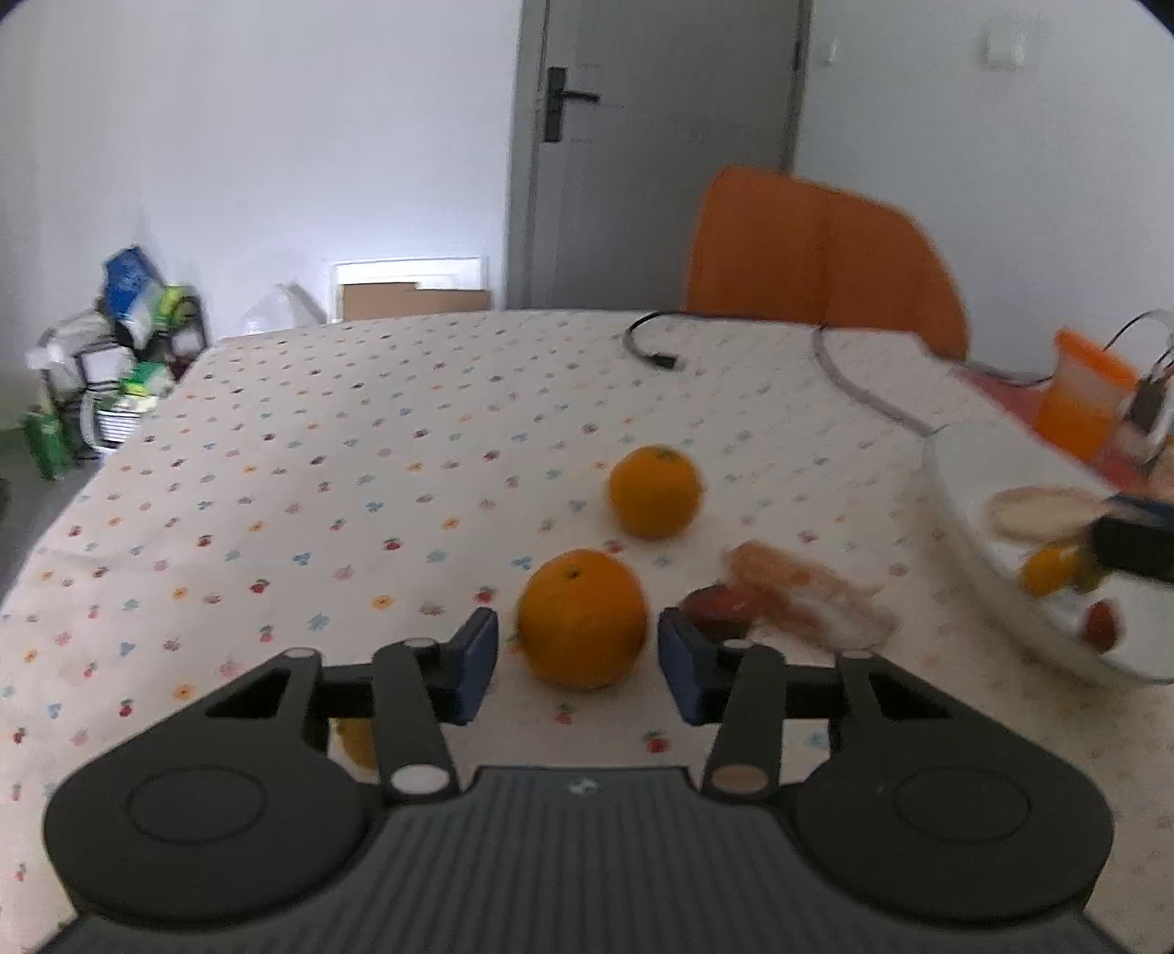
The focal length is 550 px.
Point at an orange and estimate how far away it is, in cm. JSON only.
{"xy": [580, 607], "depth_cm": 15.1}
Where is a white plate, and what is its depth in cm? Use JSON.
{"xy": [972, 461], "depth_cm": 25.7}
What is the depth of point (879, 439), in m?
0.318
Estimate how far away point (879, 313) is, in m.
0.685
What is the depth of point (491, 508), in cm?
23.1
